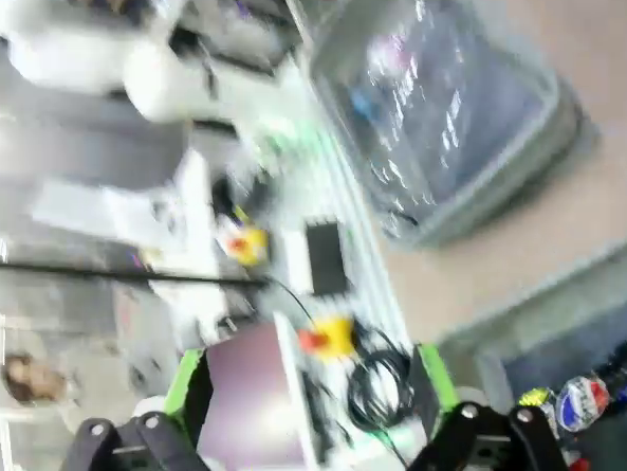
Input: which is nearer, the spot at pixel column 158, row 112 or the spot at pixel column 384, row 211
Output: The spot at pixel column 384, row 211.
Input: Depth to the spot at pixel column 86, row 162, please.
Output: 2.947 m.
Input: Give the 3D distance separating the spot at pixel column 298, row 237 and the spot at pixel column 86, row 162.
Output: 3.051 m.
Input: In this image, which is closer: the spot at pixel column 510, row 66 or the spot at pixel column 234, row 77?
Output: The spot at pixel column 510, row 66.
